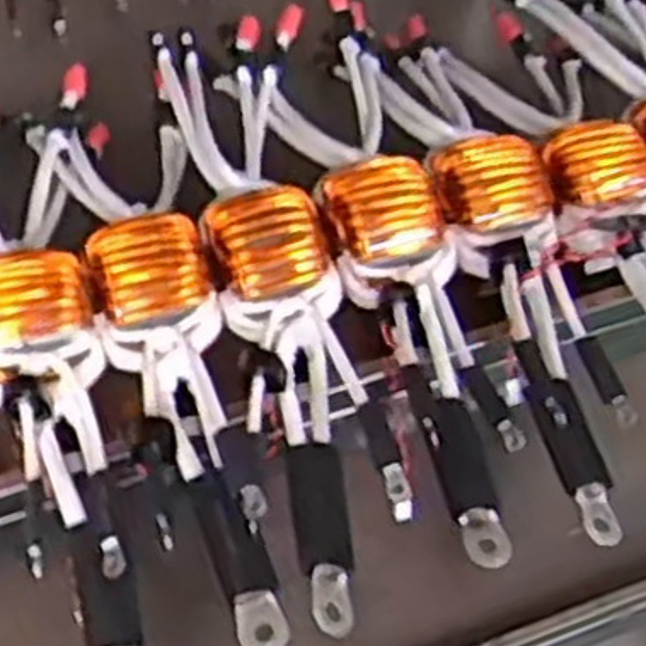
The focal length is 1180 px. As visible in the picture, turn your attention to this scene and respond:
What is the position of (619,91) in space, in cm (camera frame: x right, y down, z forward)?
(20.4, -16.0, 80.8)

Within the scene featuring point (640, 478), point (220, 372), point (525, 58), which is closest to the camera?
point (220, 372)

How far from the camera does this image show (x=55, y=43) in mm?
952

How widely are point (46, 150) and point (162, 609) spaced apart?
0.420 meters

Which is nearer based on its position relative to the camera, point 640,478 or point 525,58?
point 525,58

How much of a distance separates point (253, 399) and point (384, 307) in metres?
0.097

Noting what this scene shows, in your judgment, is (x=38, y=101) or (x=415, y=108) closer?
(x=415, y=108)

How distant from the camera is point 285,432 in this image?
637 mm

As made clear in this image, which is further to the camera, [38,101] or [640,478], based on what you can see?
[640,478]

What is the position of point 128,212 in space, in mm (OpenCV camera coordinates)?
(-116, -66, 701)

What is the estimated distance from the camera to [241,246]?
0.662m

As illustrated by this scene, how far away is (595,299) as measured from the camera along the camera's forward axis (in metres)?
0.758

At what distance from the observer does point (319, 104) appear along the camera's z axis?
886mm

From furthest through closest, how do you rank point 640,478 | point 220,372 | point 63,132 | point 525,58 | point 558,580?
point 640,478 > point 558,580 > point 525,58 > point 63,132 > point 220,372

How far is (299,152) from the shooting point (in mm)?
757

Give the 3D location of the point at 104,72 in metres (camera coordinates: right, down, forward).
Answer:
(-0.180, -0.207, 0.961)

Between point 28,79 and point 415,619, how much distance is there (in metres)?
0.574

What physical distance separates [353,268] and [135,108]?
31.9 cm

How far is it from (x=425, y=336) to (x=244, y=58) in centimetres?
26.0

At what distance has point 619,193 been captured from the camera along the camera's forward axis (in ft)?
2.352

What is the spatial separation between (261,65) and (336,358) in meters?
0.264

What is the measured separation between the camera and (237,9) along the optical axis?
91.8cm

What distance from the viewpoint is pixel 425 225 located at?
0.690 meters
